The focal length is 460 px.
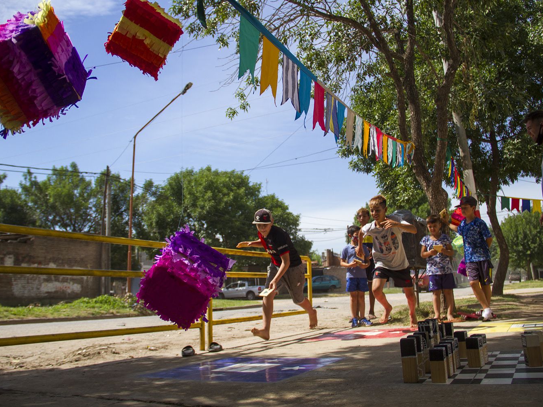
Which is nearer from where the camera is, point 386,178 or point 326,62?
point 326,62

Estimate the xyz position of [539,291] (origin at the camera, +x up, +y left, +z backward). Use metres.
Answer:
(-3.22, -9.79, -16.67)

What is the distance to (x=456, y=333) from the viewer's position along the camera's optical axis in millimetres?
3045

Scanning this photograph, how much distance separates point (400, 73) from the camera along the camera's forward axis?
10123mm

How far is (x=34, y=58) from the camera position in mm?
2856

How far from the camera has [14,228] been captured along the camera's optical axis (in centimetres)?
336

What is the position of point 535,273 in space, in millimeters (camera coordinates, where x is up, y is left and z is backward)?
(-10355, -39165, -67761)

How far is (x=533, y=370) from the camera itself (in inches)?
103

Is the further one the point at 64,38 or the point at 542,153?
the point at 542,153

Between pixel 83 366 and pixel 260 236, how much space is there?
226 cm

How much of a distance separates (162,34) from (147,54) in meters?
0.18

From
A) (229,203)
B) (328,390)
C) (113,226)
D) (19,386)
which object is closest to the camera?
(328,390)

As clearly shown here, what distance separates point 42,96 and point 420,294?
82.5 feet

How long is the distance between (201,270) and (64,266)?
24.8 meters

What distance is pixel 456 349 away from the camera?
2876 mm

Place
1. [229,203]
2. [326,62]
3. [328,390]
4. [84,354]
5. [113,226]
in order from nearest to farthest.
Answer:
[328,390]
[84,354]
[326,62]
[229,203]
[113,226]

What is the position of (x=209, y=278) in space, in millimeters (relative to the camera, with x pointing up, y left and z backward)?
(-606, 495, -3708)

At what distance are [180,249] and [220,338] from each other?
3.11 metres

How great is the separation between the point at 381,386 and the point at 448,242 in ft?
13.8

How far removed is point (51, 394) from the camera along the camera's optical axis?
2.83 meters

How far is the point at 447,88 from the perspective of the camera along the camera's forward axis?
7777mm

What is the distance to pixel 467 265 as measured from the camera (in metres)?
6.12

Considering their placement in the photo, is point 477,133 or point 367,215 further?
point 477,133
